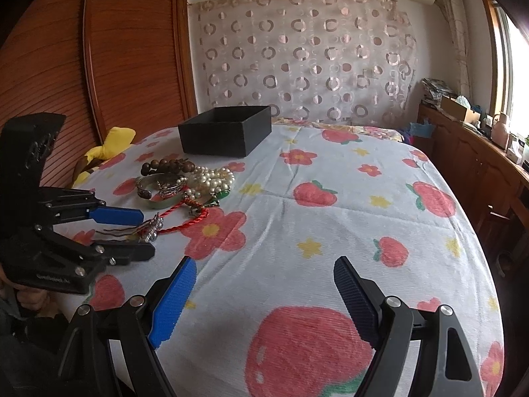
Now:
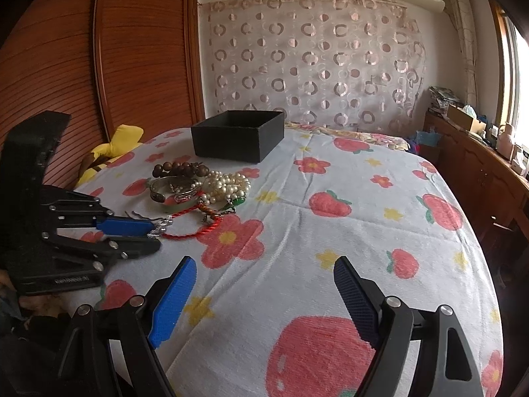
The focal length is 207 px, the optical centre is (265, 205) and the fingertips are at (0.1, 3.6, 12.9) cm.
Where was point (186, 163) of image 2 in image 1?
[173, 160]
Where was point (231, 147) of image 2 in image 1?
[216, 142]
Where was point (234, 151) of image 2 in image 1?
[221, 147]
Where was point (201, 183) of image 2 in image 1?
[187, 178]
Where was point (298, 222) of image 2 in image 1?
[281, 212]
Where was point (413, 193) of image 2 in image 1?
[403, 181]
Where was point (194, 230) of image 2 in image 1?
[178, 224]
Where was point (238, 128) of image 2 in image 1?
[223, 123]
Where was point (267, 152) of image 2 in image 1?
[253, 146]
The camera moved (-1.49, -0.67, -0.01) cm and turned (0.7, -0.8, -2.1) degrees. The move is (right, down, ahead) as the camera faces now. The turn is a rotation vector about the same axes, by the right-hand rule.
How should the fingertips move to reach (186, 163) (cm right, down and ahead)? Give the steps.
Match in image 1: (173, 160)
Lens distortion: small
Without the rotation = (173, 160) rotated by (-0.7, 0.8, 2.1) degrees = (178, 160)
Parallax in x = 178 - 186 = -8 px, too small to triangulate
Depth by eye ≈ 27.6 cm
Right of the camera ≈ -11.3 cm
Down from the camera ≈ -6.0 cm
From the fingertips = (right, down, depth) - fingertips = (-11.3, -6.0, 27.6) - (0.1, 3.6, 12.9) = (-11.4, -9.6, 14.7) cm
Between the fingers? no
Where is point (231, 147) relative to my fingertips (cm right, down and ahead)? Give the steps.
Match in image 1: (216, 142)
Lens distortion: small
Without the rotation = (216, 142) rotated by (-0.7, 0.8, 2.1) degrees = (221, 143)
Parallax in x = 221 - 231 = -10 px
Pixels from centre = 221 - 265 = -44 px
Depth = (focal length * move right - pixels from centre * move ahead) / parallax = (207 * (-1.49) - (-44) * (-0.01)) / (-10) = (-308.43 - 0.44) / (-10) = -308.87 / (-10) = 30.9 cm
Right of the camera ≈ -5.3 cm
Down from the camera ≈ -9.1 cm
From the fingertips = (right, down, depth) - fingertips = (-5.3, -9.1, 30.9) - (0.1, 3.6, 12.9) = (-5.4, -12.7, 18.0) cm
Between the fingers? no
